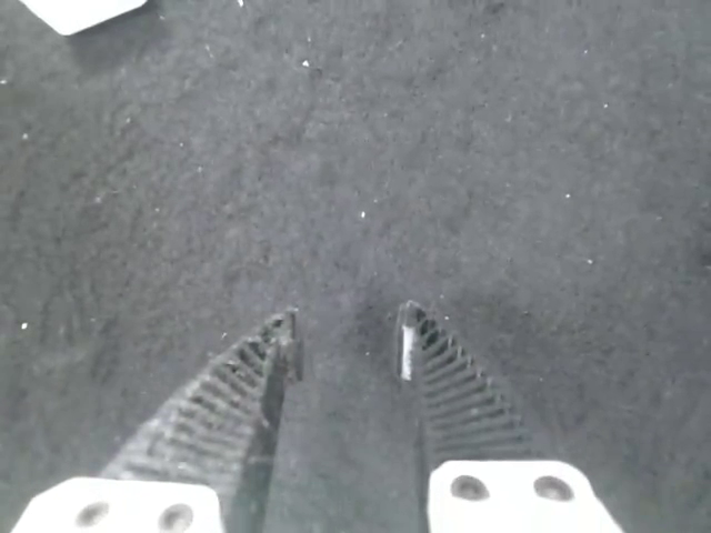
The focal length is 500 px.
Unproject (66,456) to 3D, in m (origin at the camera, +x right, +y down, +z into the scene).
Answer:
(-0.084, 0.059, 0.150)

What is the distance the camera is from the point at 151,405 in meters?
0.149

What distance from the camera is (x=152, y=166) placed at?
0.148 m

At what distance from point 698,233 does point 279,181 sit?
0.118 metres

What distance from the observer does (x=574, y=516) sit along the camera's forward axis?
7.3 centimetres

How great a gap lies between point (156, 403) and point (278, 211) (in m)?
0.067

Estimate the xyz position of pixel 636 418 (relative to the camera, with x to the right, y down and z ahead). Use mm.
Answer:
(79, 44, 140)

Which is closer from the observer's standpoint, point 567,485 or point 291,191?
point 567,485

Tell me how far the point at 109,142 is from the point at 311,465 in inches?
4.35

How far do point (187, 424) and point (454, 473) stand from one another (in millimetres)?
46

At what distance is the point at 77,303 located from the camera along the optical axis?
15.0 cm

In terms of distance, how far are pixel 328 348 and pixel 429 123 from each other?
7.1 centimetres

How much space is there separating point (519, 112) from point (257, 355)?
0.098m

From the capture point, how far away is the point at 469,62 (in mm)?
144

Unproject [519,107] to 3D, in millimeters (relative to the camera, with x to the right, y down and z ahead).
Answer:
(48, -43, 143)

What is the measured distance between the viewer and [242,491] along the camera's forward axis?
0.267ft

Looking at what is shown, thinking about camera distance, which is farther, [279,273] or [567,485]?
[279,273]

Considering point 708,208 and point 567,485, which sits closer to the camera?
point 567,485

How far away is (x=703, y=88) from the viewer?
14.0 cm

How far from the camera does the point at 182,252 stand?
148 millimetres

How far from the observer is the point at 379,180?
145mm
